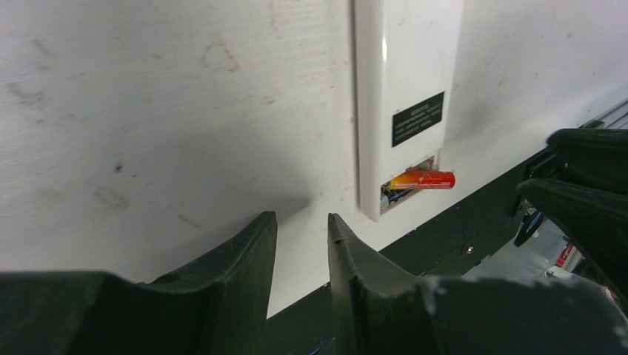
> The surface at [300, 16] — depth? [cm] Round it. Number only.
12
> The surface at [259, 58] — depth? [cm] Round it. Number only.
12
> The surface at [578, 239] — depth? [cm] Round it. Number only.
15
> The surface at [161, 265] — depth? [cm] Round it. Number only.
13
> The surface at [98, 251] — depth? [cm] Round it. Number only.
11
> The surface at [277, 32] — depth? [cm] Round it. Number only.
11
